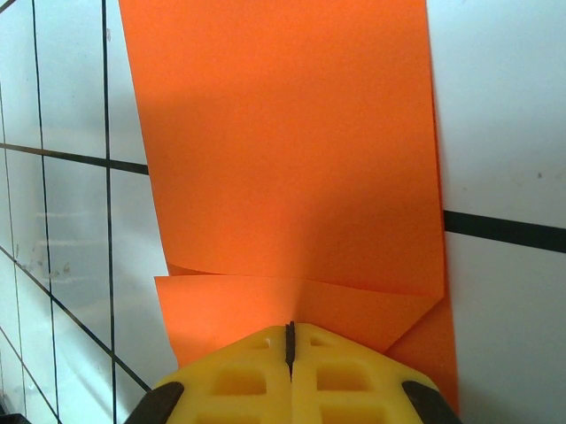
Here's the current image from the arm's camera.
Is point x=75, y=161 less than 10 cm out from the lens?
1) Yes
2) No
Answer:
2)
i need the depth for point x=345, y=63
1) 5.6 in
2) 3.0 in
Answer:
2)
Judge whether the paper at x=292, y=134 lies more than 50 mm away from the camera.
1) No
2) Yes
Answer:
2)
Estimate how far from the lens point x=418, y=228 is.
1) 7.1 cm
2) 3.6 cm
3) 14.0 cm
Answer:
1)
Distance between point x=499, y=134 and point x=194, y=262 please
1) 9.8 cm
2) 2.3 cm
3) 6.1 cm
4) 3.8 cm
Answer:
1)
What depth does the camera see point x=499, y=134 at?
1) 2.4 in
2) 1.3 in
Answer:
1)
